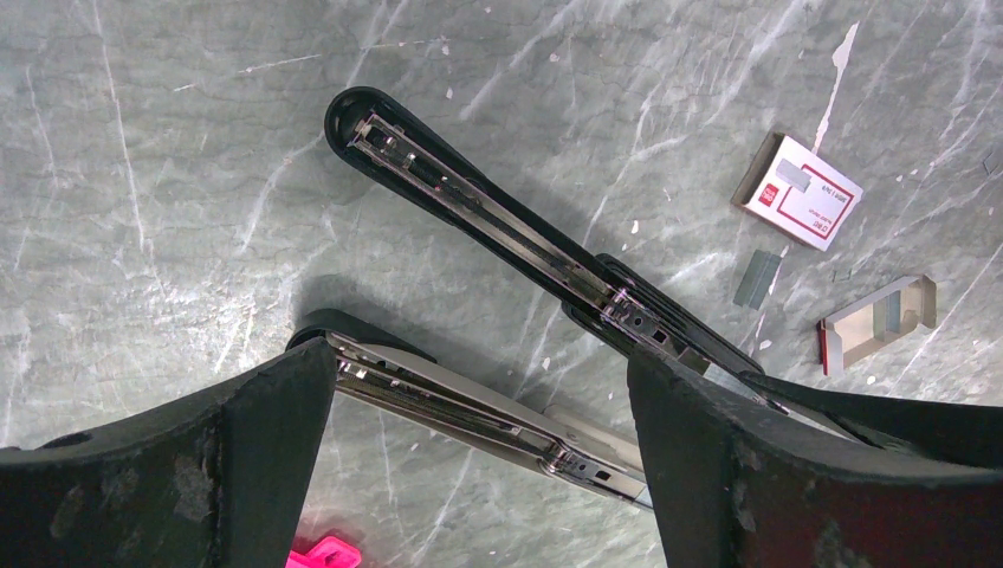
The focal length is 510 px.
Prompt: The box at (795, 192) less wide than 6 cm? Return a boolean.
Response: true

